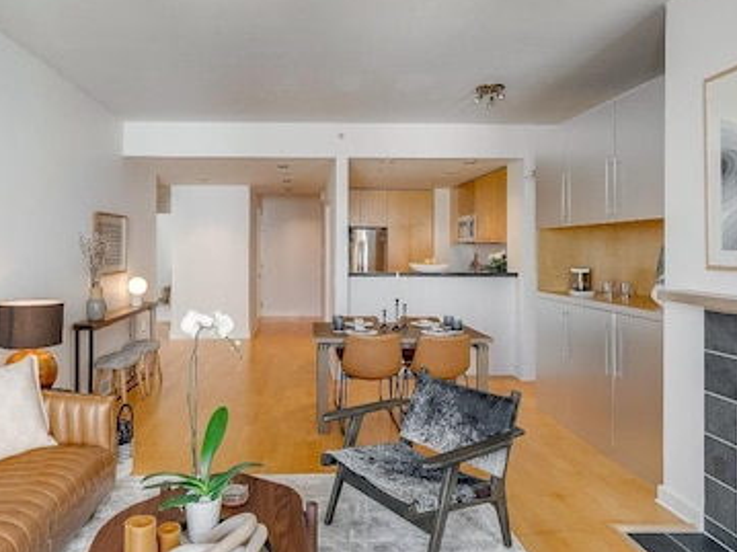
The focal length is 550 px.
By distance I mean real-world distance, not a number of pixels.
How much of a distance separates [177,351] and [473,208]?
4.35 m

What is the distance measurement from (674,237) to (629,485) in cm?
151

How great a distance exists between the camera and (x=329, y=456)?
8.95ft

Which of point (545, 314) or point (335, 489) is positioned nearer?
point (335, 489)

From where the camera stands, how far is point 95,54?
11.1 ft

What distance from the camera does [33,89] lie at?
11.2 feet

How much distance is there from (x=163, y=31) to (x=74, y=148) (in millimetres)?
1585

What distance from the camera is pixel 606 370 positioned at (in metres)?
3.96

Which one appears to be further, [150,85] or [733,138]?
[150,85]

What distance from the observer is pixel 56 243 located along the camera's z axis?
379 centimetres

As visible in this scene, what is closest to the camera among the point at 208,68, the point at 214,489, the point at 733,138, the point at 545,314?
the point at 214,489

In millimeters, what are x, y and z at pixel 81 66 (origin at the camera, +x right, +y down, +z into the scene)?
(-2041, -1488, 3616)

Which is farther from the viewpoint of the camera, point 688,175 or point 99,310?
point 99,310

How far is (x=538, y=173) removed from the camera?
5.44 m

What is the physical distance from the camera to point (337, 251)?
5.63 meters

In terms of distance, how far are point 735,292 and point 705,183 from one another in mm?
522

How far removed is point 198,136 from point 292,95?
139 cm

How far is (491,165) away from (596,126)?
71.7 inches

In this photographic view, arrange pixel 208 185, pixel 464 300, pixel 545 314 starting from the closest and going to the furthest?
pixel 545 314 → pixel 464 300 → pixel 208 185

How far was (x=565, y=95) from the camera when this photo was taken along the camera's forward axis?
4583mm

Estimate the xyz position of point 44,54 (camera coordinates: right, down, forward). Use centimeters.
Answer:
(-217, -148, 337)

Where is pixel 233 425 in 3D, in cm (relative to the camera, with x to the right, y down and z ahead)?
(-107, 114, 423)

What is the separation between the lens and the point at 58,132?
148 inches
